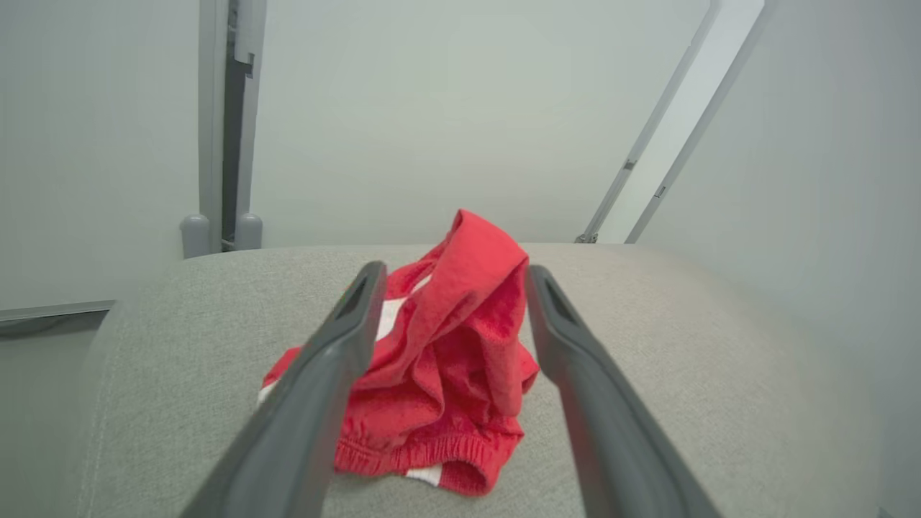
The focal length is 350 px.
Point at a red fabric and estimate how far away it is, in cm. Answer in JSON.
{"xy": [433, 409], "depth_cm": 17.7}
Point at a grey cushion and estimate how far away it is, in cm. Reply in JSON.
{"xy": [752, 394], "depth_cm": 35.5}
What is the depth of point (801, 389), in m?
0.401
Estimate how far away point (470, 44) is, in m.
0.642
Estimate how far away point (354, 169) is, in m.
0.663
